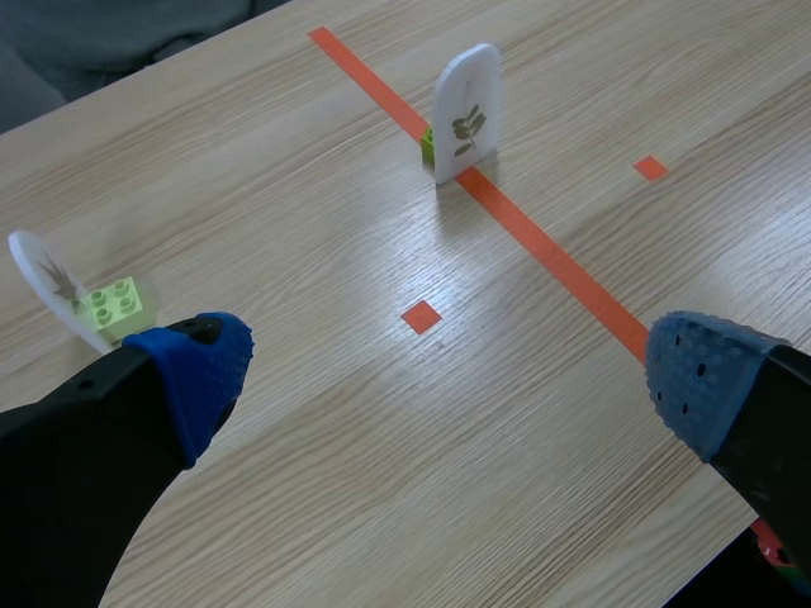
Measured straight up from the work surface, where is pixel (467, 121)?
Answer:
Its height is 45 millimeters.
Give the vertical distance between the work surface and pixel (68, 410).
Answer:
It's 241 millimeters up.
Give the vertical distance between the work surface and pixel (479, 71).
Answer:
Its height is 79 millimeters.
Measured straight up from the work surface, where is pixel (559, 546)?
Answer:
Its height is 0 millimeters.
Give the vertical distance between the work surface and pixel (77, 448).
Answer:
Its height is 238 millimeters.
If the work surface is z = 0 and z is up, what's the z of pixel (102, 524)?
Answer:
Its height is 228 millimeters.
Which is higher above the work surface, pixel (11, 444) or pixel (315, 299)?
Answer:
It's pixel (11, 444).
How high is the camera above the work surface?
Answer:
It's 304 millimeters up.
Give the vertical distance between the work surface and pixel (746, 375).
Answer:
It's 222 millimeters up.
